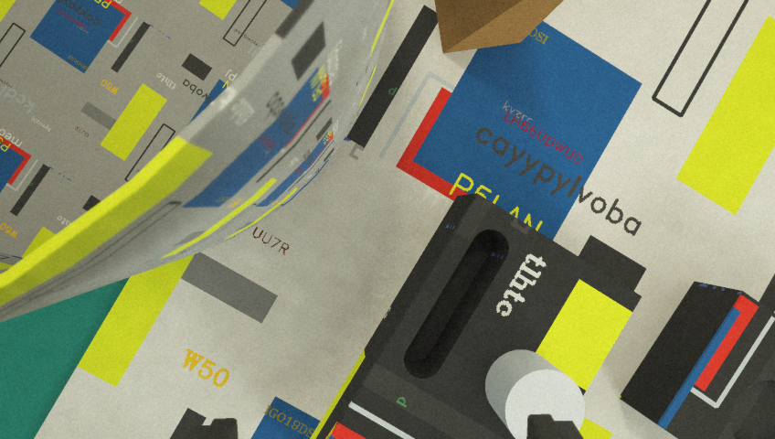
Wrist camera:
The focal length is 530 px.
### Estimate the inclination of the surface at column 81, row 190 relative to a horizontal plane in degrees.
0

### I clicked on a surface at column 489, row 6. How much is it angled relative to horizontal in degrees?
71

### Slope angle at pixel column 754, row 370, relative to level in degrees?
0

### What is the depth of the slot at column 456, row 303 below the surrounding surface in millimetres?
21

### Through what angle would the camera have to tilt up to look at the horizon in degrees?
86

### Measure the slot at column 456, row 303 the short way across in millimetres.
13

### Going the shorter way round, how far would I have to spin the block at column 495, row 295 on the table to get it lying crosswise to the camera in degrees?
59

